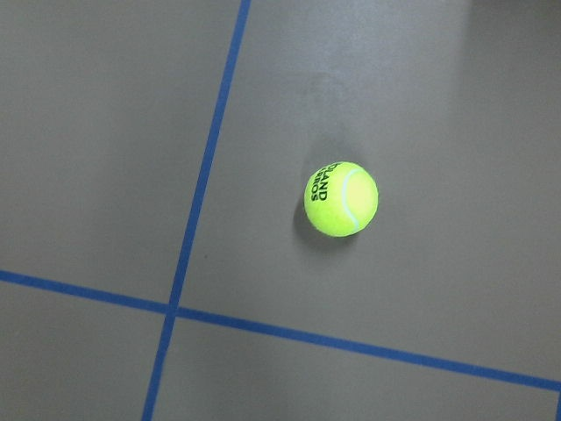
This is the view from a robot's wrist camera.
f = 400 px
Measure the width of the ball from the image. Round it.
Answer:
0.06 m
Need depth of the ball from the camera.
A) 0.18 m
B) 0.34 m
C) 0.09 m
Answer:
B) 0.34 m
